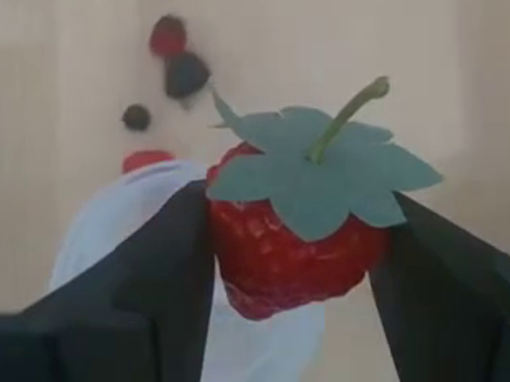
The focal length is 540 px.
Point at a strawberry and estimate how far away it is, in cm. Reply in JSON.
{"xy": [302, 186], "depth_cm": 9.2}
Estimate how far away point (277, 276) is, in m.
0.088
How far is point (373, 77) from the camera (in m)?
0.301
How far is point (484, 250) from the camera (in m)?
0.076
